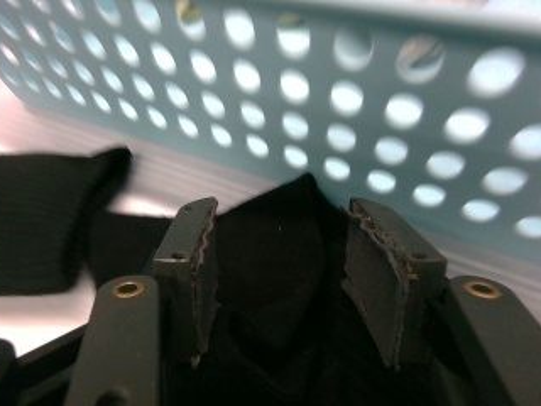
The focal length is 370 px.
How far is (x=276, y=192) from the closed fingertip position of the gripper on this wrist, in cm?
1.2

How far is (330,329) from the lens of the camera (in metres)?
0.095

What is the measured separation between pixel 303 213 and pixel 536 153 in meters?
0.061

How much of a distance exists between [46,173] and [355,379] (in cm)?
14.5

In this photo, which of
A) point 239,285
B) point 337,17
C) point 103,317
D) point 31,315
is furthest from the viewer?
point 31,315

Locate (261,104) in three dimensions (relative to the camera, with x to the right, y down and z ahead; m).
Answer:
(-0.003, -0.031, 0.115)

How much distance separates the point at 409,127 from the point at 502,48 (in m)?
0.029

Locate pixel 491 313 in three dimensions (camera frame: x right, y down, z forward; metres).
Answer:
(0.036, 0.018, 0.061)

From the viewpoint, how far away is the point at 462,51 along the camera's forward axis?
7.7 cm

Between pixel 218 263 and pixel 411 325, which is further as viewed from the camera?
pixel 218 263

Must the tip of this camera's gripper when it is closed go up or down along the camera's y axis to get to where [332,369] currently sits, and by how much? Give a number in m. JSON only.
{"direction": "down", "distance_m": 0.034}

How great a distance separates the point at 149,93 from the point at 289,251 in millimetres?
79

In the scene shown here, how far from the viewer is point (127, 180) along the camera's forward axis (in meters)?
0.158

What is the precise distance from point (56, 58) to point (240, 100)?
8.3 centimetres

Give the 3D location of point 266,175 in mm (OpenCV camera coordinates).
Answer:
(-2, -11, 147)

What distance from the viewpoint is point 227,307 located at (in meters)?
0.098

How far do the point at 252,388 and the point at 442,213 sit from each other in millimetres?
80

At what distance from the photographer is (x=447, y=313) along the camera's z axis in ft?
0.217

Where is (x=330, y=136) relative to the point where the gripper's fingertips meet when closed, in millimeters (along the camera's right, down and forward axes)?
(16, -27, 1)

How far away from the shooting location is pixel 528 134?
0.087 metres

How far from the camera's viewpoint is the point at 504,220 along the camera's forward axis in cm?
11.3

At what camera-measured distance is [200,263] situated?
78 millimetres

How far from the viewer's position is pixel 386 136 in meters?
0.105

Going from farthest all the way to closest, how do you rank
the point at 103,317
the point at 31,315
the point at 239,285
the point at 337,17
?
1. the point at 31,315
2. the point at 239,285
3. the point at 337,17
4. the point at 103,317

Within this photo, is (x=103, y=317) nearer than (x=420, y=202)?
Yes

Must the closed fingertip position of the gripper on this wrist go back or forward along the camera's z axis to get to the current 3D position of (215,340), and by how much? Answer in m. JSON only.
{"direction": "back", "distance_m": 0.020}
